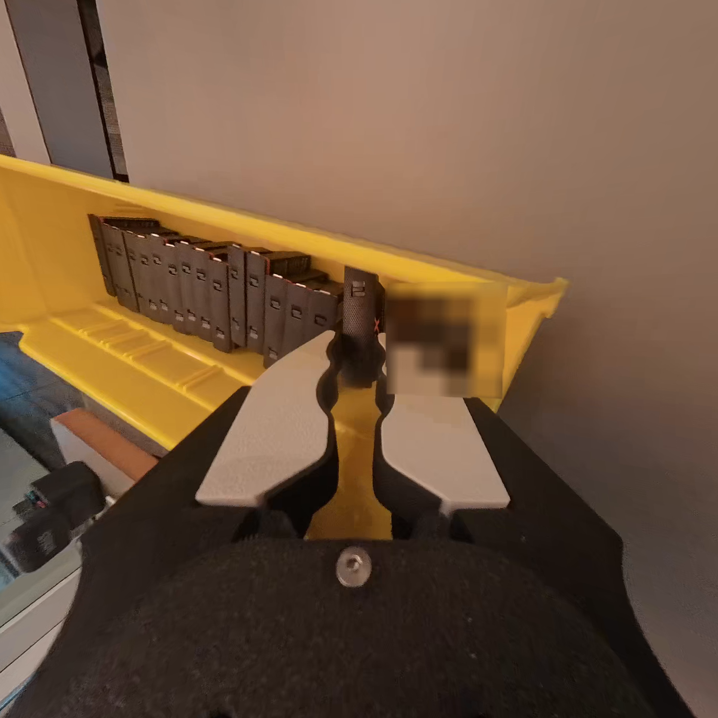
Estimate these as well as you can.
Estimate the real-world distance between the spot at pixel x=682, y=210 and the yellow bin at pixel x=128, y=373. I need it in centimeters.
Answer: 26.2 centimeters.
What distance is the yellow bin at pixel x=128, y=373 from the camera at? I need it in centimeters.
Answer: 17.2 centimeters.
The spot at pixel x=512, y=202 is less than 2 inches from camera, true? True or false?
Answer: False.
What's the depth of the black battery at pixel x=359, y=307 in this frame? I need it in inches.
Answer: 5.0 inches.
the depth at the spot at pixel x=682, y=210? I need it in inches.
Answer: 4.2 inches.
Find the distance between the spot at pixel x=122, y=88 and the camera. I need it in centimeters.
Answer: 20.4 centimeters.
